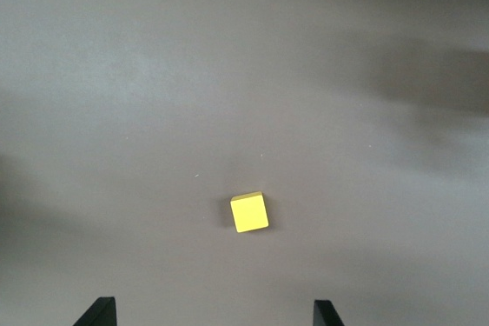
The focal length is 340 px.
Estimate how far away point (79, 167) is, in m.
0.563
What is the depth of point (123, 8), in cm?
53.1
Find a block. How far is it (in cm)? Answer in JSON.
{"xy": [249, 213], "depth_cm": 51.1}
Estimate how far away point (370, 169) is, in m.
0.542
